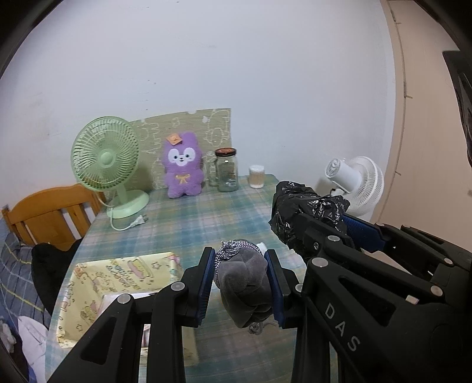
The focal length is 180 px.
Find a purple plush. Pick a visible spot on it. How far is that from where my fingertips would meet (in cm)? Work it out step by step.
Where the fingertips would meet: pixel (237, 253), depth: about 13.1 cm
Purple plush: pixel (182, 167), depth: about 56.9 cm
Forward = object depth - fingertip depth = 56.9 - 13.1 = 43.8 cm
Right of the fingertips: about -18.1 cm
Down from the fingertips: about -16.1 cm
Distance = sqrt(forward^2 + right^2 + down^2) = sqrt(43.8^2 + (-18.1)^2 + (-16.1)^2) = 50.1 cm
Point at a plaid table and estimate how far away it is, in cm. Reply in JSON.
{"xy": [189, 224], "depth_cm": 47.9}
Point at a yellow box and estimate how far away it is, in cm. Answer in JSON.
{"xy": [124, 280], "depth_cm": 24.8}
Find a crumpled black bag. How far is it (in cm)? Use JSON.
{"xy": [306, 206], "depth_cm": 13.2}
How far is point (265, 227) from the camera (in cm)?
45.8
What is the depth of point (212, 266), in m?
0.107
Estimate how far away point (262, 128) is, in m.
0.666
